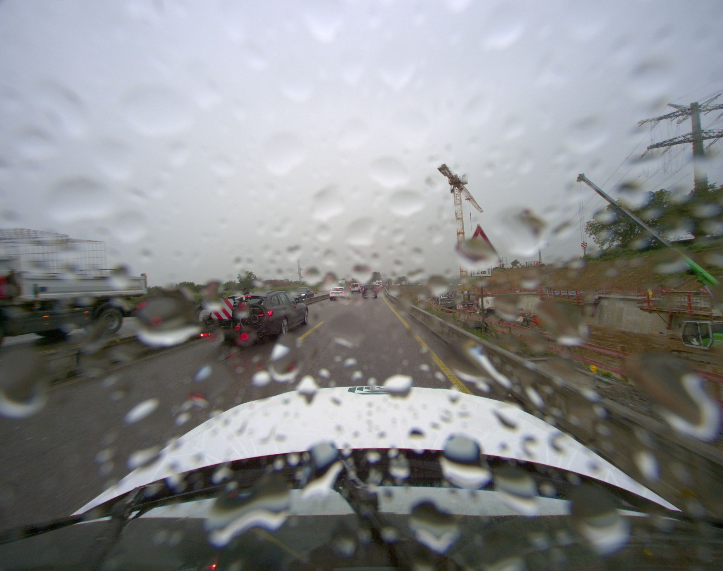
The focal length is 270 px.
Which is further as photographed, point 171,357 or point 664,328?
point 664,328

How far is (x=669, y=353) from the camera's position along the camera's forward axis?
19.9 m

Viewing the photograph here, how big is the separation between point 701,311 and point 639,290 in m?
12.9

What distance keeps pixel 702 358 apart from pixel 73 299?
32.6 meters

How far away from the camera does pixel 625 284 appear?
38.9 meters

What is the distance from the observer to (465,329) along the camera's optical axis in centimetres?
613

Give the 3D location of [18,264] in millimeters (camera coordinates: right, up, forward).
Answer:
(-9695, 540, 7538)

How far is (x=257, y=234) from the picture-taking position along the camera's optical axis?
623cm

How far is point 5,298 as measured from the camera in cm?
710

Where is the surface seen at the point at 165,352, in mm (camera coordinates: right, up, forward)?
(-4086, -1373, 5489)

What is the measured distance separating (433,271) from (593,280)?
5448cm

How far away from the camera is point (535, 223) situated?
6.77 m

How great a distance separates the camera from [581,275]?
5251 cm

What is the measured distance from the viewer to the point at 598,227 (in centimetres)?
6441

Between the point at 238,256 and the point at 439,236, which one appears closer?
the point at 238,256

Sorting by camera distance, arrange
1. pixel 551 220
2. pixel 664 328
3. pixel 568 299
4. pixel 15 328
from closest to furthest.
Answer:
pixel 551 220 < pixel 15 328 < pixel 664 328 < pixel 568 299

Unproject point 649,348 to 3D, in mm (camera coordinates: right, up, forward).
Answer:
(22522, -5107, 21542)

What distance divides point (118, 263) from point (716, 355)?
32418mm

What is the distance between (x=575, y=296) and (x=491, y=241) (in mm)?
46928

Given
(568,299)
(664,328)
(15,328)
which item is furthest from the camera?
(568,299)

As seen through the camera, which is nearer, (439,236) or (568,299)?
(439,236)

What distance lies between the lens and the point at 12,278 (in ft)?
24.2

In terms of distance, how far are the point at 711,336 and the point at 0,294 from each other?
3310 centimetres
